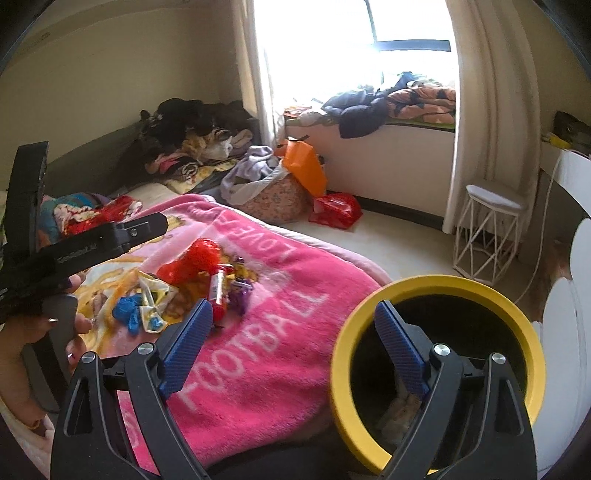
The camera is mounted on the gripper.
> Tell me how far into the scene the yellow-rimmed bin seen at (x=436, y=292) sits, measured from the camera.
Approximately 26.3 cm
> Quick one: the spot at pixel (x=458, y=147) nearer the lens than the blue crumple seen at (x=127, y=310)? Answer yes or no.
No
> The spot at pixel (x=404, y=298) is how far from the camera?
Approximately 26.7 cm
